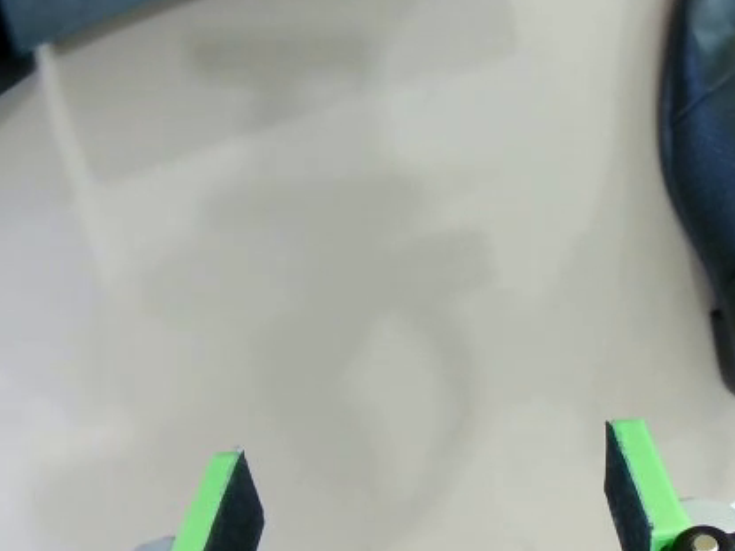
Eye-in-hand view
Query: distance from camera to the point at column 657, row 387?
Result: Close to 14.0 inches.
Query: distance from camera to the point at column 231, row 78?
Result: Close to 11.4 inches.
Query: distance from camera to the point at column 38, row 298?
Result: Close to 11.9 inches.
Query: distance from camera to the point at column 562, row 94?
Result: Close to 12.1 inches.
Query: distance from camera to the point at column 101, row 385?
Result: Close to 12.5 inches.
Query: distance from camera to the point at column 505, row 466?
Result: Close to 13.9 inches.
